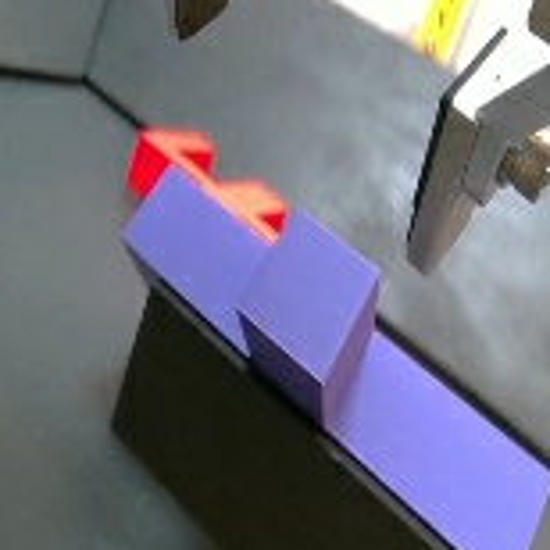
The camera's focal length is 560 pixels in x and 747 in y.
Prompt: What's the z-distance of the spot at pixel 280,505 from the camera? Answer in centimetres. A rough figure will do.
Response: It's about 19 centimetres away.

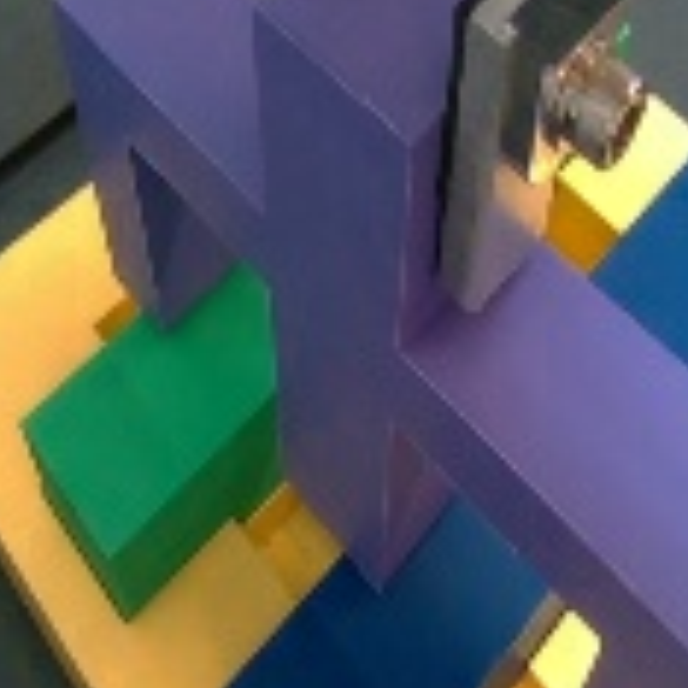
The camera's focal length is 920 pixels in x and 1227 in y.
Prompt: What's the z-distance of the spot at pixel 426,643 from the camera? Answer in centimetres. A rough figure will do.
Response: It's about 20 centimetres away.

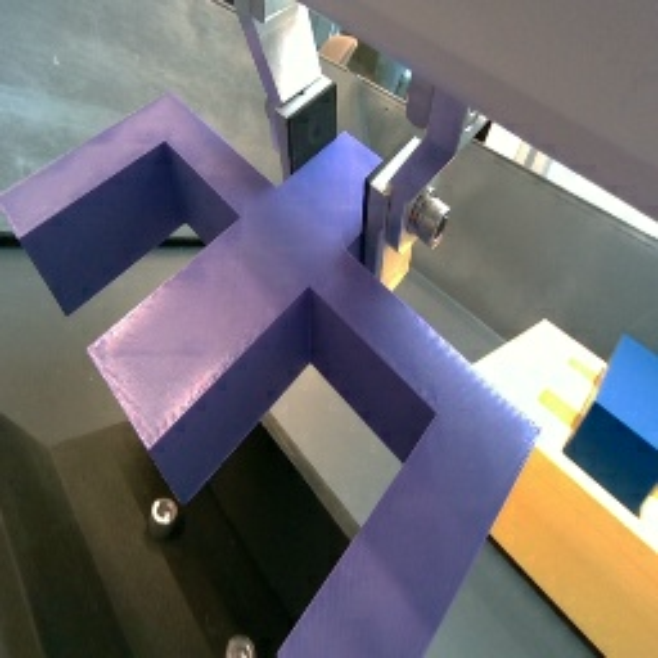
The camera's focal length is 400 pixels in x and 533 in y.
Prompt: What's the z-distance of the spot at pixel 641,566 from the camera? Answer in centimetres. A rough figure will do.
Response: It's about 18 centimetres away.

